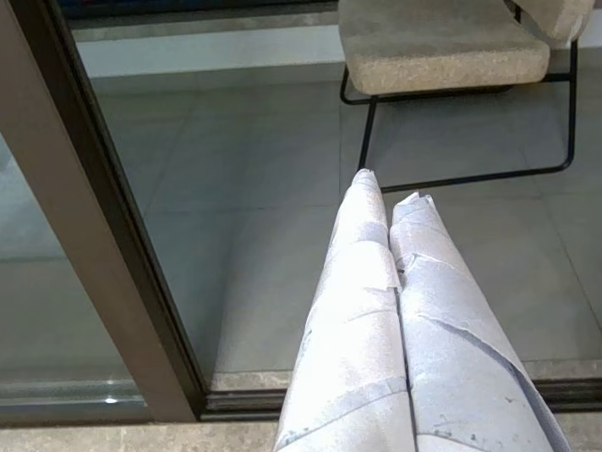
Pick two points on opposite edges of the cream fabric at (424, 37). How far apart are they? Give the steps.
Physical size ≈ 52.1 cm
Edges: (342, 44), (525, 30)
Size in the image = √((525 - 342)² + (44 - 30)²) = 184 px
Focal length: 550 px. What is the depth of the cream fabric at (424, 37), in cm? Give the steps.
Depth = focal length × physical size / size in the image = 550 × 52.1 / 184 = 155.7 cm
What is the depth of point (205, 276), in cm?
147.4
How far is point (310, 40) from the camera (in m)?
2.191
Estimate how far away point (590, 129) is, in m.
1.850
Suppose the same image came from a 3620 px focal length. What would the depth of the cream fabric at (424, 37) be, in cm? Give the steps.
Depth = focal length × physical size / size in the image = 3620 × 52.1 / 184 = 1025.0 cm
